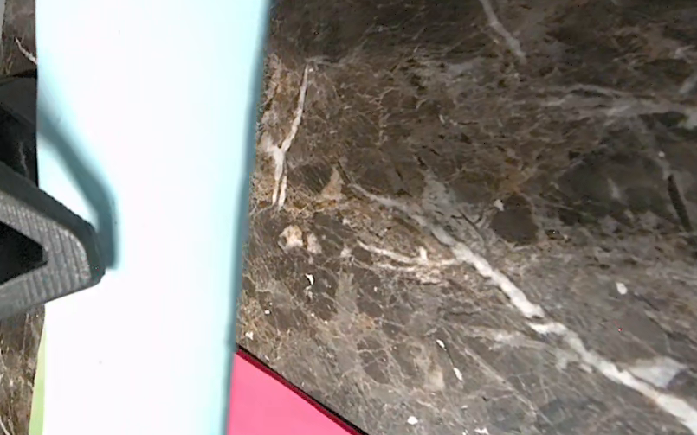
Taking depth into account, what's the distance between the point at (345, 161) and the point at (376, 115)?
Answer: 0.026 m
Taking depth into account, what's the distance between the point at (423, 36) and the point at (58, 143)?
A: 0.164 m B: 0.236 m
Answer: A
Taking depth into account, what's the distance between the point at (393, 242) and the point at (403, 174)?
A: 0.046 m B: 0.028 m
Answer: B
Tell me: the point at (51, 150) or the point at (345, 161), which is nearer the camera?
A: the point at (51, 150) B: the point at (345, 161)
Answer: A
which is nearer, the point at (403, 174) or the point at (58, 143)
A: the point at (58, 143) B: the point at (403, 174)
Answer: A
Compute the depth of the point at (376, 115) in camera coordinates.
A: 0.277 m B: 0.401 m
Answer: A
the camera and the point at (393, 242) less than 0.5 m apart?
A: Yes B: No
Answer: A
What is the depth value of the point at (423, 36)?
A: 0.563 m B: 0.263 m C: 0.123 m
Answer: B
